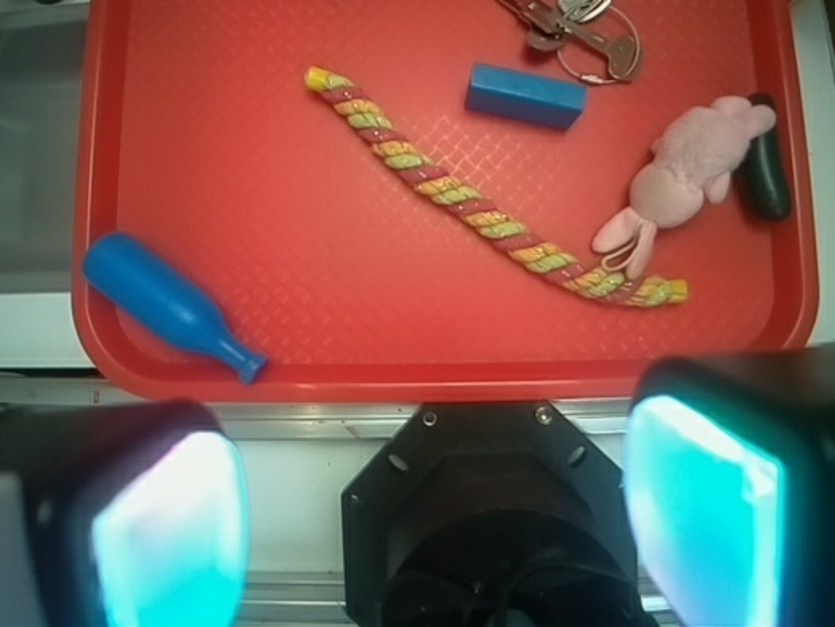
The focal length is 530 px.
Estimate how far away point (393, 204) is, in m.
0.300
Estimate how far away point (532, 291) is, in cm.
29.7
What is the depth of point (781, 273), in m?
0.295
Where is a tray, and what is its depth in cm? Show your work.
Pixel: (436, 340)
Edges: (79, 143), (803, 135)
Apparent size = sqrt((803 - 79)^2 + (143 - 135)^2) = 724 px
Physical size ≈ 41.3 cm
Distance = focal length * physical size / apparent size = 530 * 41.3 / 724 = 30.2 cm
